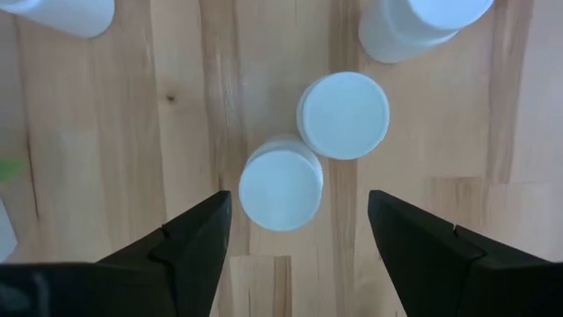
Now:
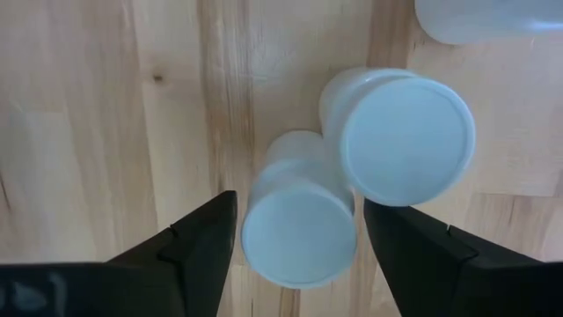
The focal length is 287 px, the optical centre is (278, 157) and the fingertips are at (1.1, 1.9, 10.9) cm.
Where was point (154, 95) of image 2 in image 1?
[167, 113]
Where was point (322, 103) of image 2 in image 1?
[296, 109]
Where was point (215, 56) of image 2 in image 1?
[215, 79]
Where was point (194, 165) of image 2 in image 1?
[198, 170]
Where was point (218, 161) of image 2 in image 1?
[218, 165]
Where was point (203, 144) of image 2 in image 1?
[206, 151]
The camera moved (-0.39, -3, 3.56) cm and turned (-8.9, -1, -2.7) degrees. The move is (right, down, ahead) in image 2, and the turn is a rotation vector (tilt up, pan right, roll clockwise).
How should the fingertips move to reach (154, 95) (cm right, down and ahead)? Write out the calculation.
Match in image 1: (167, 113)
Lens distortion: small
Corrected for the turn = (167, 113) rotated by (8.9, 1, 2.7) degrees = (172, 61)
Shift in y = 61 - 95 = -34 px
Pixels from centre = 61 - 157 = -96 px
Depth = (focal length · move down - pixels from centre · move ahead) / shift = (287 · (-3) - (-96) · 3.56) / (-34) = (-861 - (-341.76)) / (-34) = -519.24 / (-34) = 15.3 cm
Right of the camera = (x - centre x) · depth / focal length = (154 - 278) · 15.3 / 287 = -6.6 cm
Down from the camera = (y - centre y) · depth / focal length = (95 - 157) · 15.3 / 287 = -3.3 cm
Offset = (right, down, depth) - fingertips = (-6.6, -3.3, 15.3) - (1.1, 1.9, 10.9) = (-7.7, -5.2, 4.4) cm
Between the fingers? no
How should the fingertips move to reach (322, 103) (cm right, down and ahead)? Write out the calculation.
Match in image 1: (296, 109)
Lens distortion: small
Corrected for the turn = (296, 109) rotated by (8.9, 1, 2.7) degrees = (305, 63)
Shift in y = 63 - 103 = -40 px
Pixels from centre = 63 - 157 = -94 px
Depth = (focal length · move down - pixels from centre · move ahead) / shift = (287 · (-3) - (-94) · 3.56) / (-40) = (-861 - (-334.64)) / (-40) = -526.36 / (-40) = 13.2 cm
Right of the camera = (x - centre x) · depth / focal length = (322 - 278) · 13.2 / 287 = 2.0 cm
Down from the camera = (y - centre y) · depth / focal length = (103 - 157) · 13.2 / 287 = -2.5 cm
Offset = (right, down, depth) - fingertips = (2.0, -2.5, 13.2) - (1.1, 1.9, 10.9) = (0.9, -4.4, 2.3) cm
Between the fingers? no
